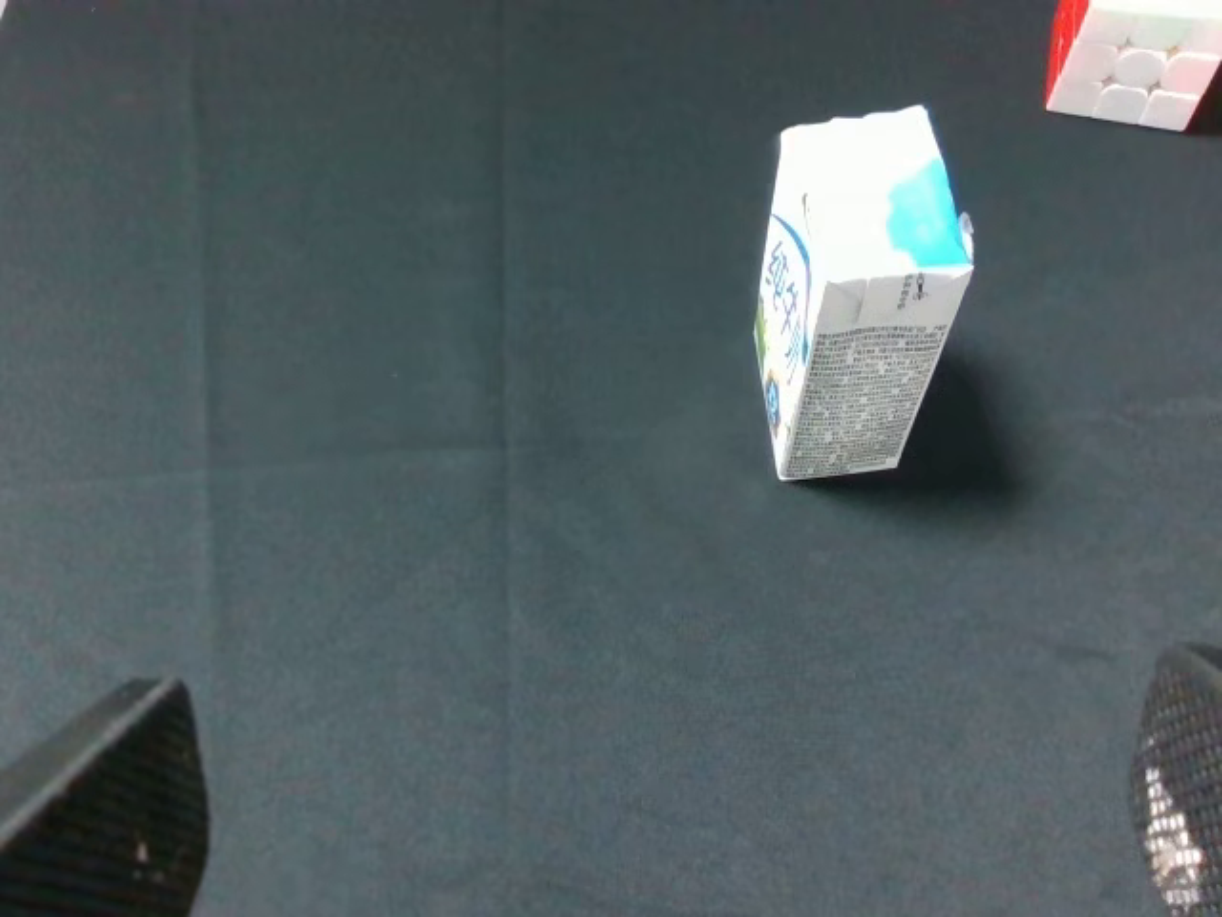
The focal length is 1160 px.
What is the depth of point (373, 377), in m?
0.433
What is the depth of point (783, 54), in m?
0.504
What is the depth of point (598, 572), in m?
0.389
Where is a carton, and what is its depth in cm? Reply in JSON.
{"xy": [867, 249], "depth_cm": 31.9}
